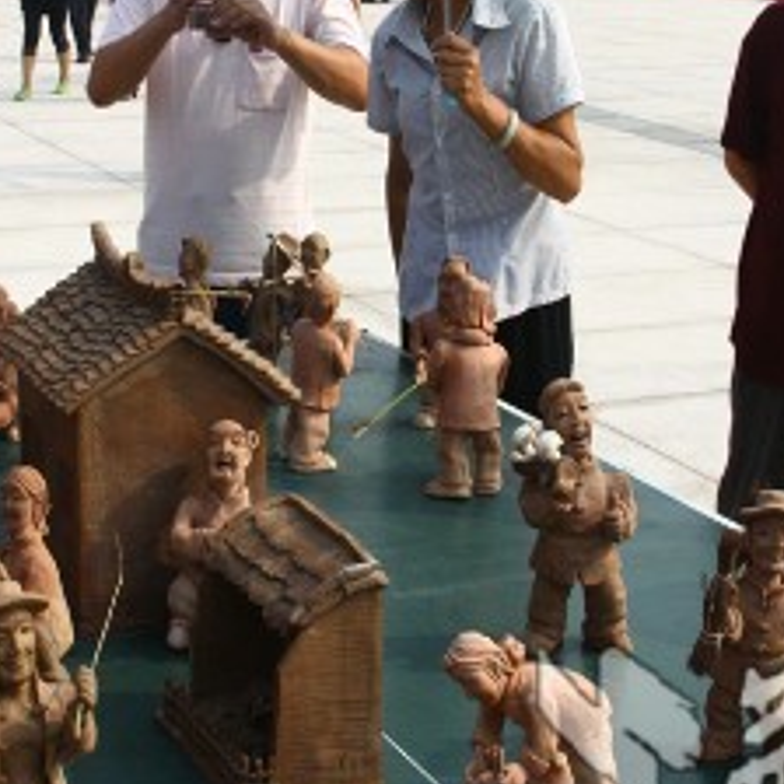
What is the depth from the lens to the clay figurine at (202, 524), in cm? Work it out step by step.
Edge pixels: (254, 431), (167, 646)
Physical size across the line of sight ≈ 26.7 cm
Apparent size = √((254 − 167)² + (646 − 431)²) = 232 px
Focal length ≈ 1840 px
Depth = focal length × physical size ÷ apparent size = 1840 × 26.7 ÷ 232 = 211.8 cm
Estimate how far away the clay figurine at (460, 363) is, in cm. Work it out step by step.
Edge pixels: (462, 260), (462, 499)
Physical size across the line of sight ≈ 34.8 cm
Apparent size = 499 − 260 = 239 px
Depth = focal length × physical size ÷ apparent size = 1840 × 34.8 ÷ 239 = 267.9 cm
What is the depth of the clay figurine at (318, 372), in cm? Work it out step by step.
Edge pixels: (332, 276), (299, 473)
Physical size across the line of sight ≈ 30.6 cm
Apparent size = √((332 − 299)² + (473 − 276)²) = 200 px
Depth = focal length × physical size ÷ apparent size = 1840 × 30.6 ÷ 200 = 281.5 cm
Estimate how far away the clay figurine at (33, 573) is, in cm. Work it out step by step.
Edge pixels: (18, 464), (54, 657)
Physical size across the line of sight ≈ 21.3 cm
Apparent size = √((54 − 18)² + (657 − 464)²) = 196 px
Depth = focal length × physical size ÷ apparent size = 1840 × 21.3 ÷ 196 = 200.0 cm
